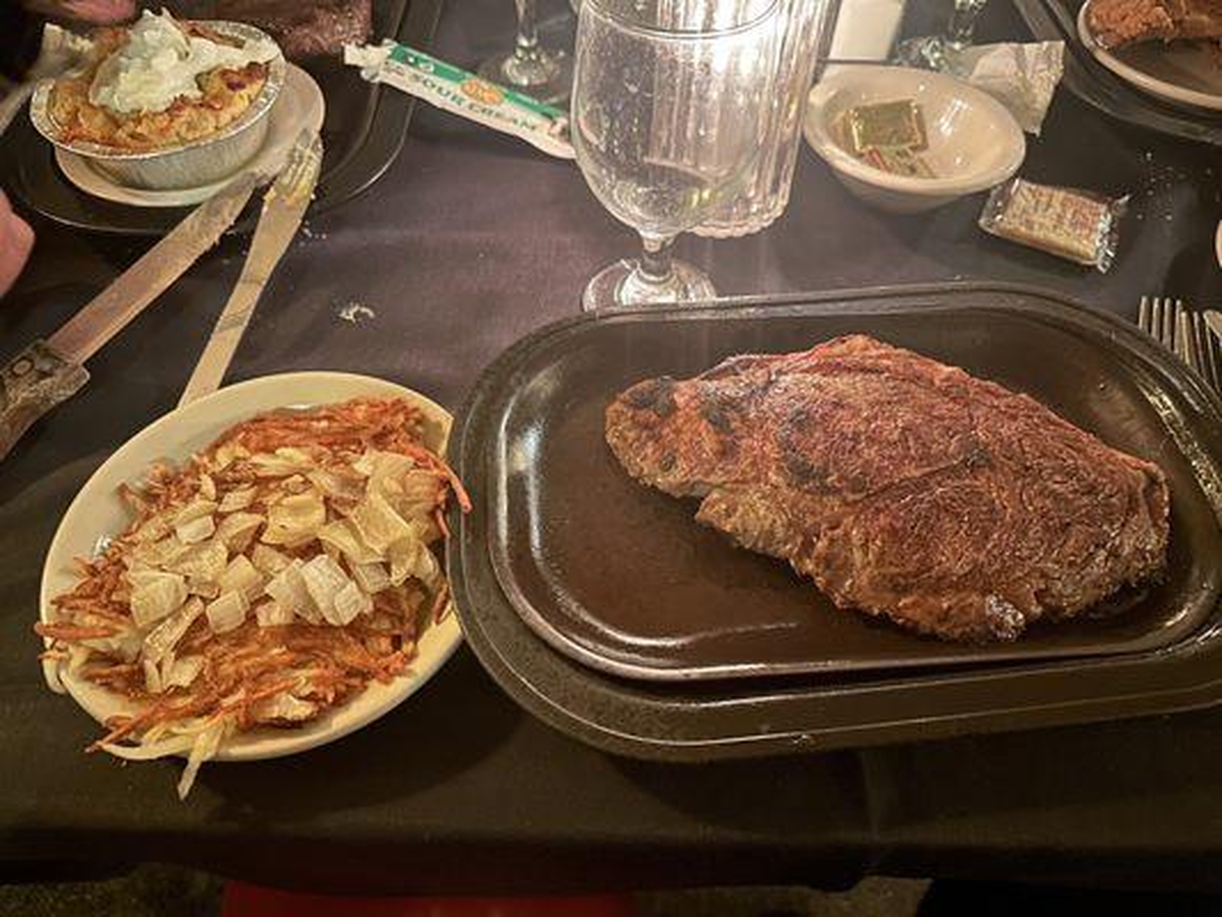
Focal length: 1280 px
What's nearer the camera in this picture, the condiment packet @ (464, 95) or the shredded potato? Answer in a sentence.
The shredded potato is the nearer one.
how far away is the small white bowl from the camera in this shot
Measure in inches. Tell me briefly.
About 27.8 inches from the camera.
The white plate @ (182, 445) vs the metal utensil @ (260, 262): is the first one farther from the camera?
No
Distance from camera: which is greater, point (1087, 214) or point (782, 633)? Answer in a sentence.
Point (1087, 214) is further.
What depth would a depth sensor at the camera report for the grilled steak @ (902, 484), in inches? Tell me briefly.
20.0 inches or so.
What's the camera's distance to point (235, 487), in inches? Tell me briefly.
20.6 inches from the camera.
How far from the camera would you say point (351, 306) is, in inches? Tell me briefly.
Somewhere near 25.8 inches.
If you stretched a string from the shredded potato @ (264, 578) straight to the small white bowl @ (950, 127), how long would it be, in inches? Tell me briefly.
Just about 17.6 inches.
